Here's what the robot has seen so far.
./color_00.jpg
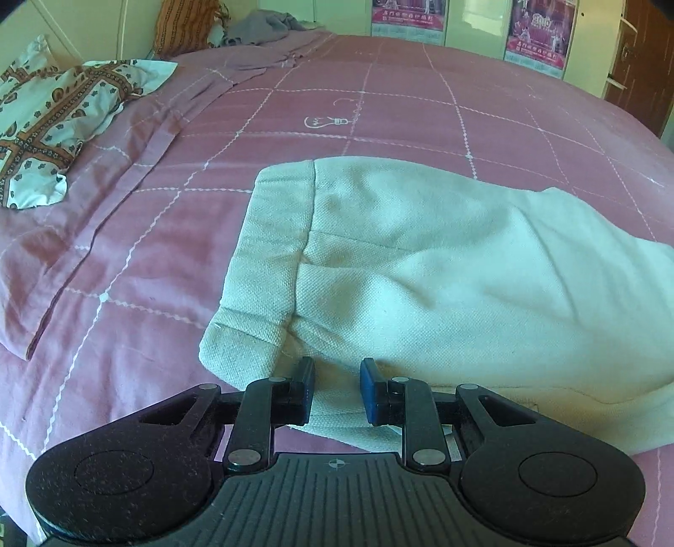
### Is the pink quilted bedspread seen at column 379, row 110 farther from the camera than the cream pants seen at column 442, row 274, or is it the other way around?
pink quilted bedspread

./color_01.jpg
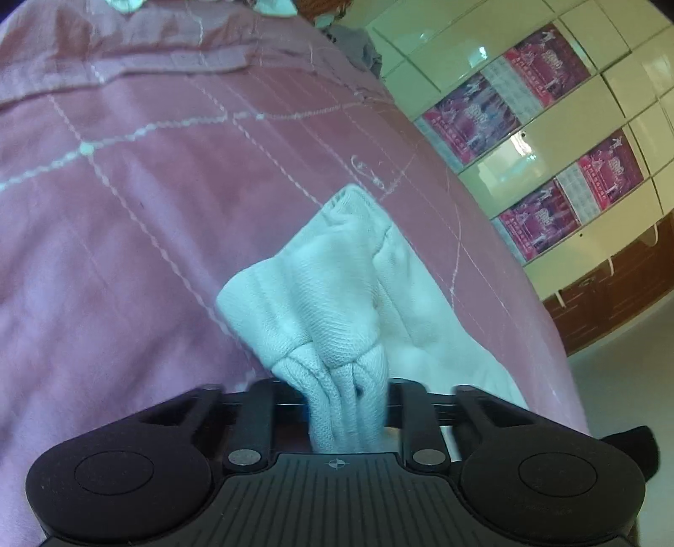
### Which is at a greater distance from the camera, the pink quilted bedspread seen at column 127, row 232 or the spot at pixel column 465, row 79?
spot at pixel column 465, row 79

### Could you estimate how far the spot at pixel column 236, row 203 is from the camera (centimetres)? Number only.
18.2

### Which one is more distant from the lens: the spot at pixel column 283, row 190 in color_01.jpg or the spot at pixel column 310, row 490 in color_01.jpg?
spot at pixel column 283, row 190 in color_01.jpg

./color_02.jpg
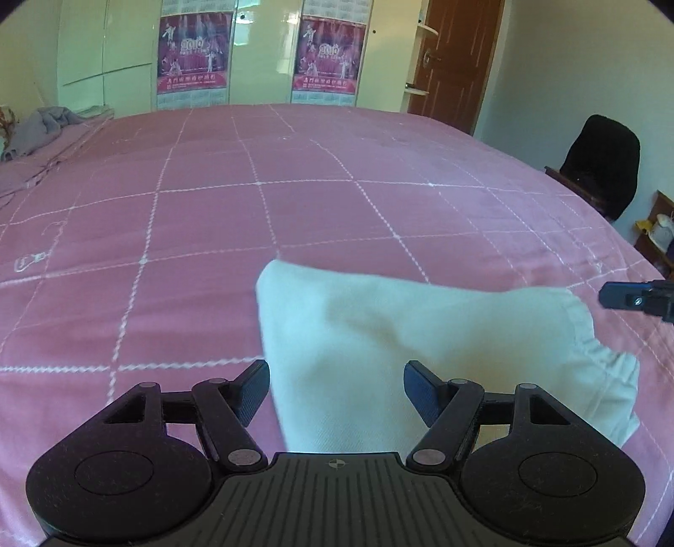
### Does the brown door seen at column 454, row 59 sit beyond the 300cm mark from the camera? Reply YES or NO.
NO

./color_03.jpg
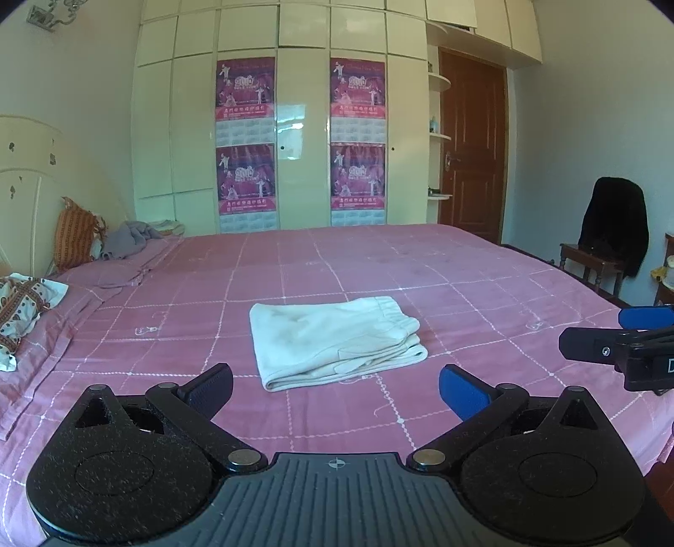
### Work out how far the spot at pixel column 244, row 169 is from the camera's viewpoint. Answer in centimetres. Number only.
190.7

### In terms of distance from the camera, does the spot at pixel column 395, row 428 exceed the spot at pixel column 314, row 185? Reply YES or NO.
NO

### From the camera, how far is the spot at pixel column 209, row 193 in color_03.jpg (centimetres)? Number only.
191.1

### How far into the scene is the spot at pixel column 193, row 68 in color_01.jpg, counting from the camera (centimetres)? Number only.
22.6

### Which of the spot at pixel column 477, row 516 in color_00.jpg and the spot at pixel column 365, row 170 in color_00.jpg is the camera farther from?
spot at pixel column 365, row 170 in color_00.jpg

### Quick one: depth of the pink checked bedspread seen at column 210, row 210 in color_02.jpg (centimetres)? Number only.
36.2

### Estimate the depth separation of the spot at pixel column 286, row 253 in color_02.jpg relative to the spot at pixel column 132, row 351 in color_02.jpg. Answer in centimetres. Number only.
11.8

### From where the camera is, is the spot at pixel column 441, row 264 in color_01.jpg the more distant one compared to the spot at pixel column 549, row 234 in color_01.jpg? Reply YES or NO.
NO

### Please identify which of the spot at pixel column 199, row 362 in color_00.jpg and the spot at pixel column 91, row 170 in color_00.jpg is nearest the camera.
spot at pixel column 199, row 362 in color_00.jpg

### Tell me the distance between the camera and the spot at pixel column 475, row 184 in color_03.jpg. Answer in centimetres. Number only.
278.9

